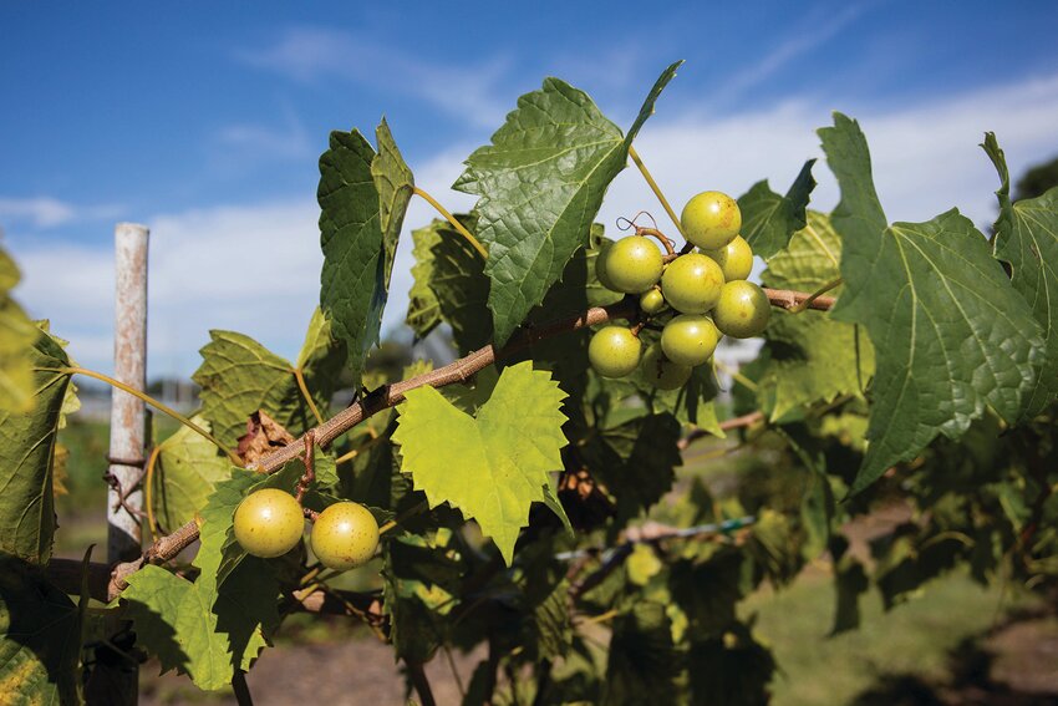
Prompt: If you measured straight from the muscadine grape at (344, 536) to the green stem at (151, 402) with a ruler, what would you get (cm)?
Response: Roughly 11.8 cm

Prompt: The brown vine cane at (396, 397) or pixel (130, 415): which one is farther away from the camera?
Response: Pixel (130, 415)

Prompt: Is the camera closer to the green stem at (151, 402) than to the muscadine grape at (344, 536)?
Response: No

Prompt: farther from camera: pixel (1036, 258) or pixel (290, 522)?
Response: Pixel (1036, 258)

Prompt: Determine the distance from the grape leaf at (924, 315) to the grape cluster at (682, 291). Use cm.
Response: Roughly 8.7 cm

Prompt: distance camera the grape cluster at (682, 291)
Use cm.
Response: Roughly 41.3 cm

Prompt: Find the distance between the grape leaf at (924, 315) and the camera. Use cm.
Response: Roughly 41.2 cm

